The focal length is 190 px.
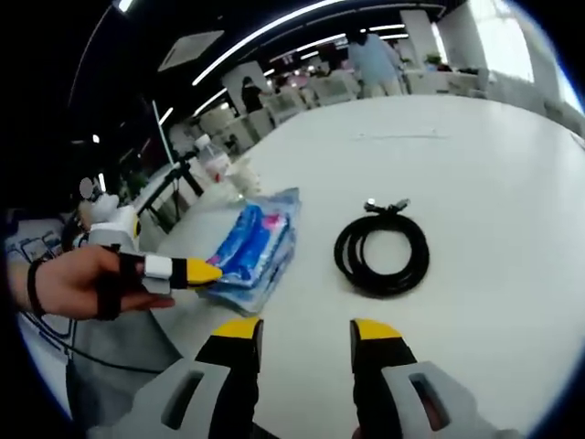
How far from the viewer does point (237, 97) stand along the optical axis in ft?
11.456

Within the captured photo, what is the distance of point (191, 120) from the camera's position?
365.6 centimetres

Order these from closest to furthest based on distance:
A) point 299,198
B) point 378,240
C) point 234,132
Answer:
point 378,240
point 299,198
point 234,132

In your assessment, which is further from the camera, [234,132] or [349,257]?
[234,132]

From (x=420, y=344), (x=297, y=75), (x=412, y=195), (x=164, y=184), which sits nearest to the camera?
(x=420, y=344)

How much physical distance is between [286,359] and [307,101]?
3084 millimetres

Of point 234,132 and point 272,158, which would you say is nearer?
point 272,158

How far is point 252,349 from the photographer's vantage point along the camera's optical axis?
6.8 cm

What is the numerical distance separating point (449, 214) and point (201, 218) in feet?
1.753

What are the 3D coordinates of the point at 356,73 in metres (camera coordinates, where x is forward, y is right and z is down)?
(1.783, 0.706, -1.953)

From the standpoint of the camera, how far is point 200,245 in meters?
0.372

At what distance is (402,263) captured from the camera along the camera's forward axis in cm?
18.5

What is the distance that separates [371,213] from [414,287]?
12.2 centimetres

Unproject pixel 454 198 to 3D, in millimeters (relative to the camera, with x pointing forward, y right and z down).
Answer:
(208, 217, -43)

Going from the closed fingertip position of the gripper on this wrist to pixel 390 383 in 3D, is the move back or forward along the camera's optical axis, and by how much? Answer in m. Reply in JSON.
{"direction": "back", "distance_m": 0.085}

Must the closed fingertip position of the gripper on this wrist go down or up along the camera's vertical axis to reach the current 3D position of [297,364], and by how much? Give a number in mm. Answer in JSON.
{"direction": "down", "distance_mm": 74}

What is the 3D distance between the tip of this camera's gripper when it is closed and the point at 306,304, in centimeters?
7.5

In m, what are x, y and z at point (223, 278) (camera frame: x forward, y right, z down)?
(0.229, -0.099, 0.064)

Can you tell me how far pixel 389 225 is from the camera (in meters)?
0.226

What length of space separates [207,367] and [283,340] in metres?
0.143

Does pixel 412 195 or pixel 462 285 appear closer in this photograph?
pixel 462 285

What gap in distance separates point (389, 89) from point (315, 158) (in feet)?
7.508

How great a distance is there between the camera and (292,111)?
2.434 metres

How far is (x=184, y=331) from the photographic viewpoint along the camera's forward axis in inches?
8.90

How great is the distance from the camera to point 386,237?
0.217 meters

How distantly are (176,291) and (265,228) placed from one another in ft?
0.716

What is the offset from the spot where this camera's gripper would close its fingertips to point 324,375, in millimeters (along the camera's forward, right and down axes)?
(8, 9, 76)
